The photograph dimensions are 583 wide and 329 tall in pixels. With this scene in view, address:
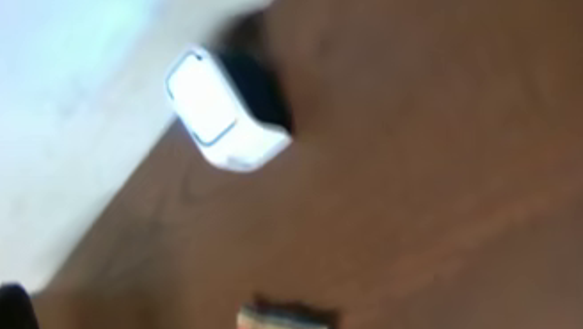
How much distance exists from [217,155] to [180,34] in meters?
0.16

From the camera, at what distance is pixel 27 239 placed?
3.235 feet

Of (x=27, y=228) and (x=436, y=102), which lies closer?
(x=436, y=102)

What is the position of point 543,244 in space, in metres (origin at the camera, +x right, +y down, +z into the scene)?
(0.181, 0.057, 0.413)

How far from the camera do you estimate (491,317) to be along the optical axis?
0.44 m

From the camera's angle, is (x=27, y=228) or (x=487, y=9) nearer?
(x=487, y=9)

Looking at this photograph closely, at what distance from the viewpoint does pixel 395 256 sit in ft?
1.68

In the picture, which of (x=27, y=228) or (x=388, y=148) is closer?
(x=388, y=148)

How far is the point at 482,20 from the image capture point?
448mm

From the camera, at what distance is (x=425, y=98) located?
49.2 cm

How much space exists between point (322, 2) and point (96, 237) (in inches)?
23.60

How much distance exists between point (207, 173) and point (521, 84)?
42.7 centimetres

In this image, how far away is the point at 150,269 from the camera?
2.754ft

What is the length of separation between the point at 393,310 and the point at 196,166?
34.9 cm

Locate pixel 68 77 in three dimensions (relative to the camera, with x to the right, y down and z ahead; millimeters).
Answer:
(-254, -100, 661)

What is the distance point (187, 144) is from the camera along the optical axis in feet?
2.54

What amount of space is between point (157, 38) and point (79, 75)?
0.332ft

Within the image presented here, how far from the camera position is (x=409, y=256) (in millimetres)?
499

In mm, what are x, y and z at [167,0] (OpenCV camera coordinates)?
(-131, -174, 603)

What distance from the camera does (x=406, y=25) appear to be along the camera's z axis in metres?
0.51

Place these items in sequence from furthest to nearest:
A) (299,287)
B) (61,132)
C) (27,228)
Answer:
1. (27,228)
2. (61,132)
3. (299,287)

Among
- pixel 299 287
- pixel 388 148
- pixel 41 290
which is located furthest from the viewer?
pixel 41 290

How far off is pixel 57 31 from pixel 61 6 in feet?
0.12
